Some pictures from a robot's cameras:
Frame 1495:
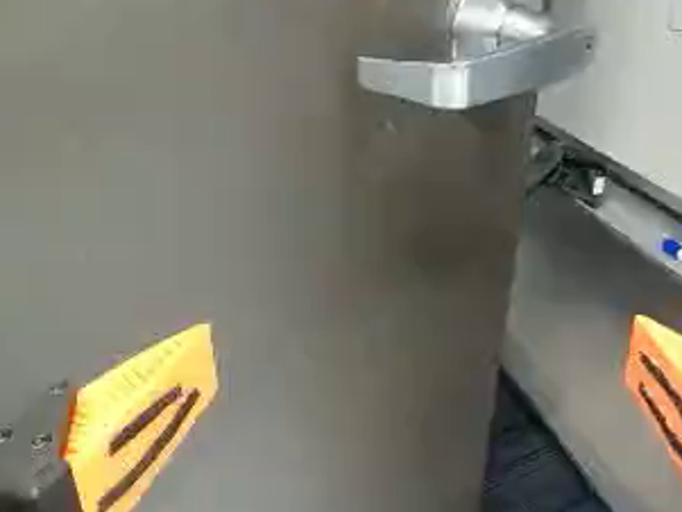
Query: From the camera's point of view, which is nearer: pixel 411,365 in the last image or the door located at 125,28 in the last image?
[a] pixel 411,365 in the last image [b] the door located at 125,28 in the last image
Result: b
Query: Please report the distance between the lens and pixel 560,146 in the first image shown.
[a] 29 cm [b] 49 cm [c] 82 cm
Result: c
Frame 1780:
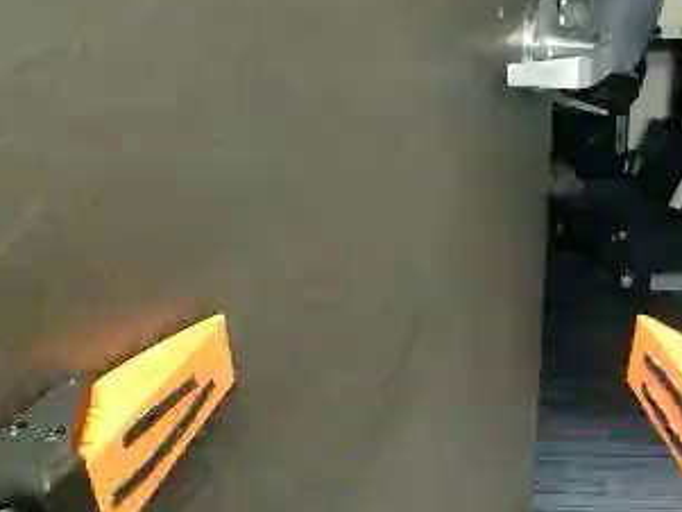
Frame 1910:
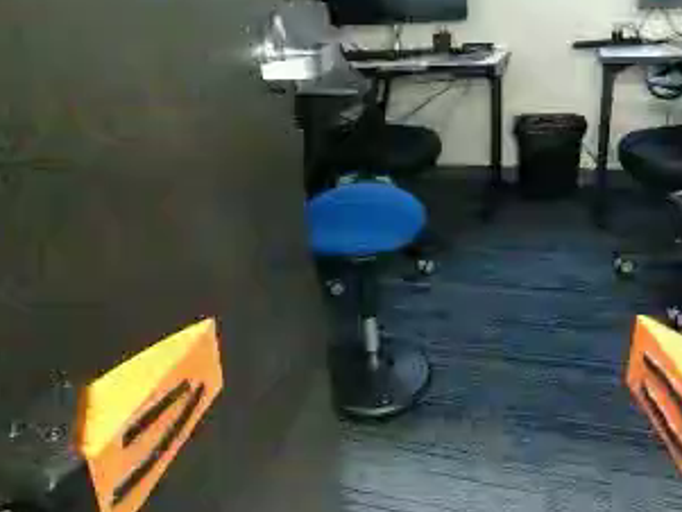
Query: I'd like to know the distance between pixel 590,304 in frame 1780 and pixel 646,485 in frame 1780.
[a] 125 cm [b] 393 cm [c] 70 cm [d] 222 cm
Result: c
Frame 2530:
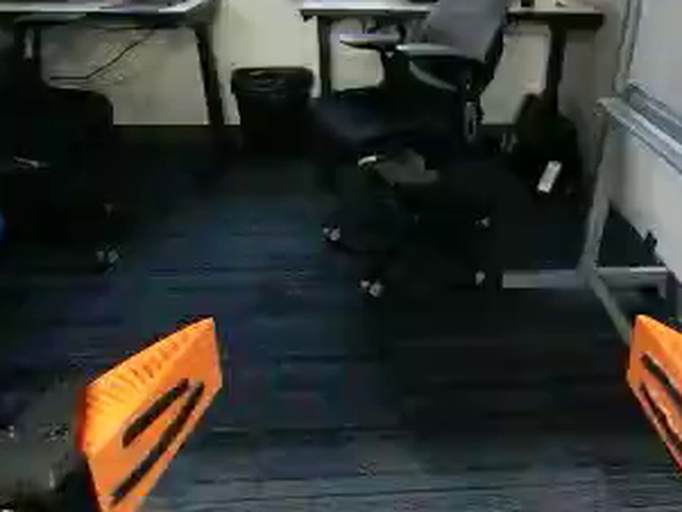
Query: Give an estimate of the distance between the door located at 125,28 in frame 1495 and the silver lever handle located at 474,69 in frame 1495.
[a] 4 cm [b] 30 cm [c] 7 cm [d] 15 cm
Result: d
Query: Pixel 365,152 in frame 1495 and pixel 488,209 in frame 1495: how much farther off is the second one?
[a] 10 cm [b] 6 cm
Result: a
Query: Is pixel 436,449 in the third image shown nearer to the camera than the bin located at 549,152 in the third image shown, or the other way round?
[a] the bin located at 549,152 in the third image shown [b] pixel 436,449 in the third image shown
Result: b
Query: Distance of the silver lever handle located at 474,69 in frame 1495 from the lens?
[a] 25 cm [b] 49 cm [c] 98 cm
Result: a
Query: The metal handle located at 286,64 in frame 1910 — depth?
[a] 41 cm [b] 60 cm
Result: b
